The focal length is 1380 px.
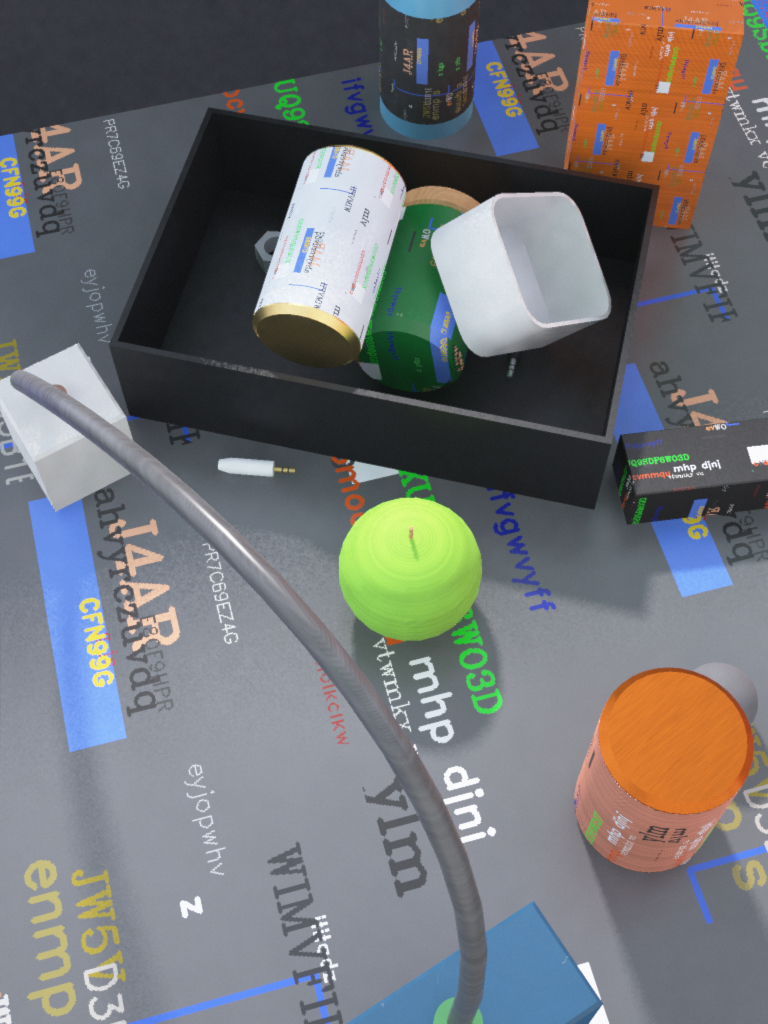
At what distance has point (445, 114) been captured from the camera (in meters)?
0.982

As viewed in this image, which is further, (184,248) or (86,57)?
(86,57)

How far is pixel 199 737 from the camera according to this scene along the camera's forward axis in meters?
0.776

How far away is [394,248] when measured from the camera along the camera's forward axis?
86.0 cm

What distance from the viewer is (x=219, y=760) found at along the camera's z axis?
769mm

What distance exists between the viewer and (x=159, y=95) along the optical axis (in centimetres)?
122.7

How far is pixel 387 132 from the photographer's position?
1004 mm

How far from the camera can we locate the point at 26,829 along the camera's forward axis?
75.0 cm

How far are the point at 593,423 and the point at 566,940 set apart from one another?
322mm

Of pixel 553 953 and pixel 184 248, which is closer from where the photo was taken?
pixel 553 953

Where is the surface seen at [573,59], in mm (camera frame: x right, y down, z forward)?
(143, -341, 1041)

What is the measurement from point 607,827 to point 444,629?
0.142m

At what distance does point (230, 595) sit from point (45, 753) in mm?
138

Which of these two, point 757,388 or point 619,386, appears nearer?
point 619,386

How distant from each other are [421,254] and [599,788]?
349mm

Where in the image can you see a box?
(654,94)

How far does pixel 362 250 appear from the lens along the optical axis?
31.75 inches

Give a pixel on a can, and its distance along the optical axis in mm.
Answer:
[662,768], 651 mm

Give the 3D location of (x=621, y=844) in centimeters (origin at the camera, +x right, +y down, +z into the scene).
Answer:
(12.1, 17.0, 70.6)
